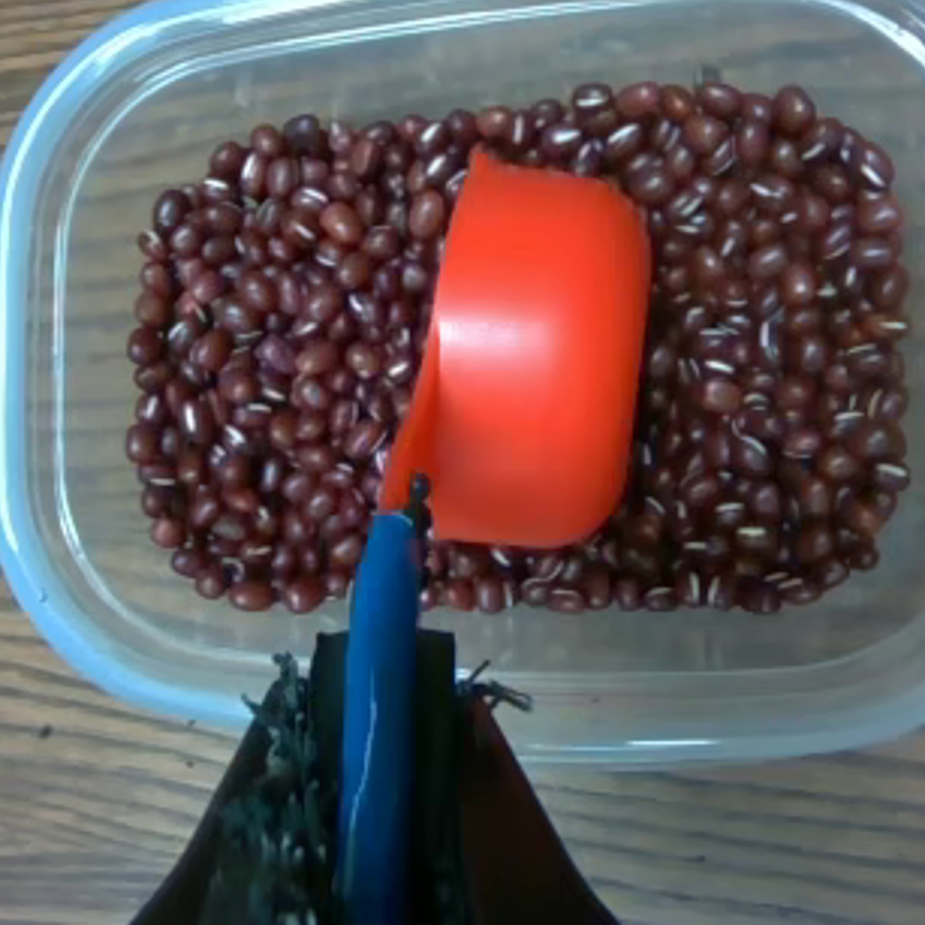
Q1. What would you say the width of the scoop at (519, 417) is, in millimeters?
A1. My estimate is 30 mm.

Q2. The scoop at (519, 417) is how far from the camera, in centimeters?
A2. The scoop at (519, 417) sits about 13.3 cm away.

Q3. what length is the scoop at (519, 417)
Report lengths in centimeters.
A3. around 5.5 cm

